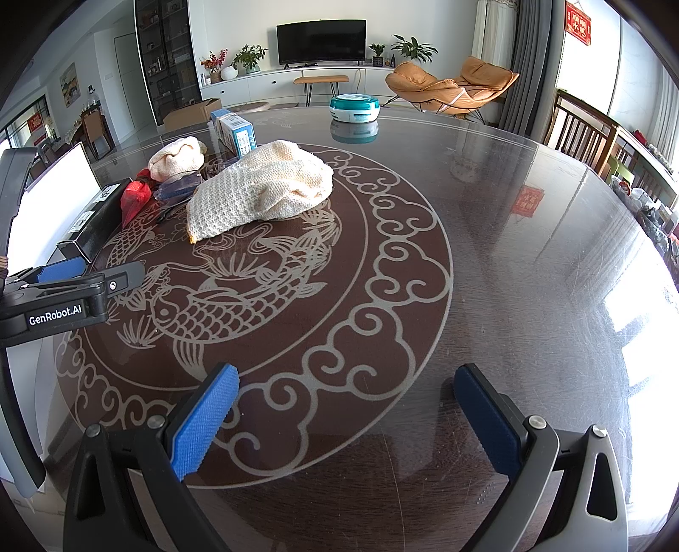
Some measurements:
Of the two, the table at (531, 255) and the point at (438, 83), the farther is the point at (438, 83).
The image puts the point at (201, 91) at a depth of 204 centimeters.
From the viewpoint of this photo, the point at (508, 278) is 15 centimeters away.
Of the two, the point at (556, 226) and the point at (247, 374), the farther is the point at (556, 226).
The real-world distance between the point at (556, 226) and the point at (508, 278) is approximately 13 centimeters.
Along the camera's viewing axis, the point at (558, 309) is 14 centimeters out.
Seen from the camera, the point at (190, 204) lies at a depth of 16 centimeters.
